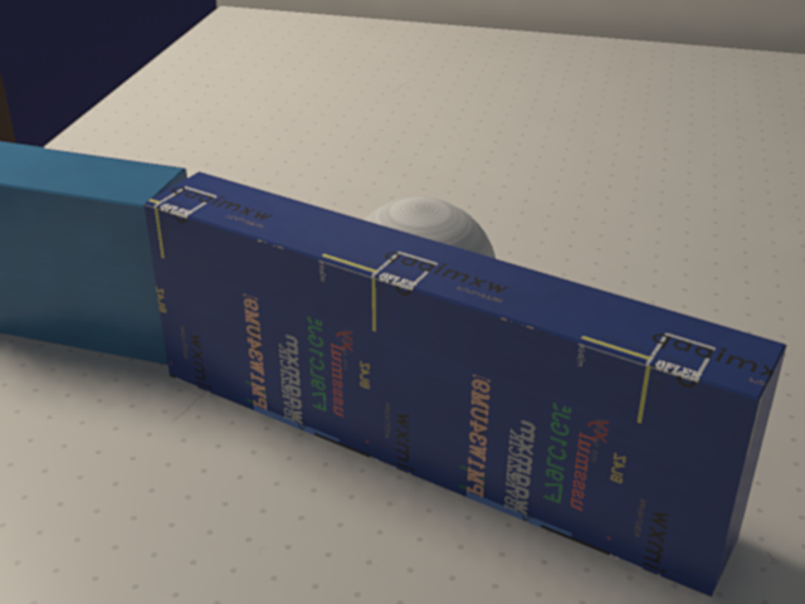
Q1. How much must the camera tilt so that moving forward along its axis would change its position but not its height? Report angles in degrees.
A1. 33°

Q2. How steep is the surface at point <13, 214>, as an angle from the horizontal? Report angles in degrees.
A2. 90°

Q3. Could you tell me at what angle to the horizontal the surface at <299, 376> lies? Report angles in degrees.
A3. 90°

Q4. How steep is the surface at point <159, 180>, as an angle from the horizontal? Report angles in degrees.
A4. 1°

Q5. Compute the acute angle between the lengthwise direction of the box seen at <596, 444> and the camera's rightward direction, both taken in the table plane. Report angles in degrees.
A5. 31°

